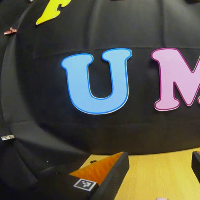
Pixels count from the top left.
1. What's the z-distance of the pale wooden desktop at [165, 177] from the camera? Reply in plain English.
40.4 centimeters.
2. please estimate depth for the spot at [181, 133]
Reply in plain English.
Around 50.8 centimeters.
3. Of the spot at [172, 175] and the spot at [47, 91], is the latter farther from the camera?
yes
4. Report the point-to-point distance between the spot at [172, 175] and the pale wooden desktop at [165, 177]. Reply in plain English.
Just about 3.6 centimeters.
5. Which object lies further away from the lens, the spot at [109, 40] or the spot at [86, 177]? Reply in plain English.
The more distant is the spot at [109, 40].
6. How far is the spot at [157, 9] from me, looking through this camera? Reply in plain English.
Approximately 42.5 centimeters.
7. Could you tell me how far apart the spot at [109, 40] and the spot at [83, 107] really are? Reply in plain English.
Best guess: 34.7 centimeters.
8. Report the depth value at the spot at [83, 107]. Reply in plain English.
59.5 centimeters from the camera.
